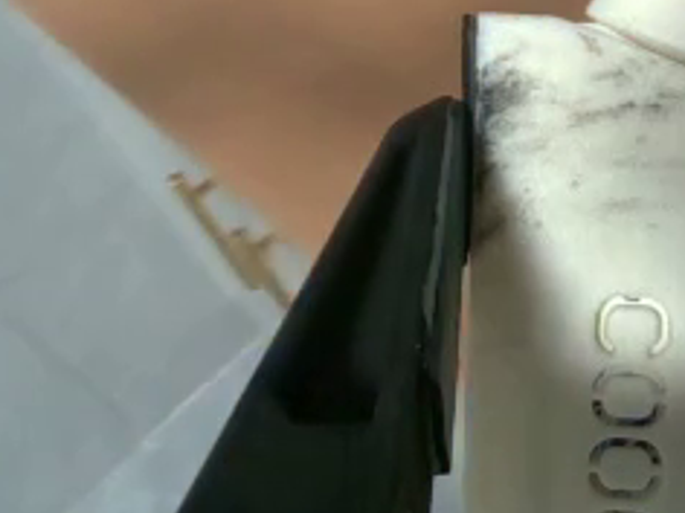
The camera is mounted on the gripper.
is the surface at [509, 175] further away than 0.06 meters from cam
yes
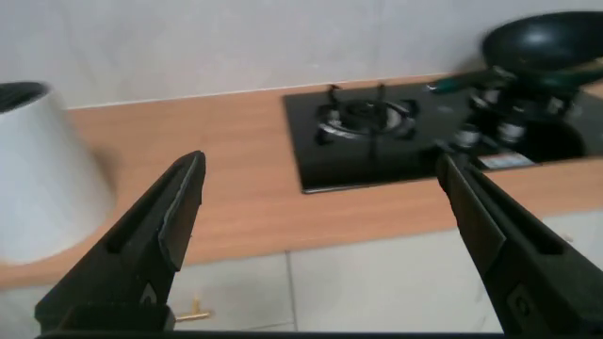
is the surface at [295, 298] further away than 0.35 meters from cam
yes
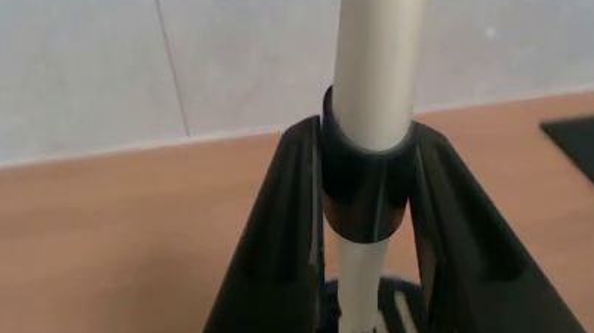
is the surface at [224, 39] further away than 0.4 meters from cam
yes
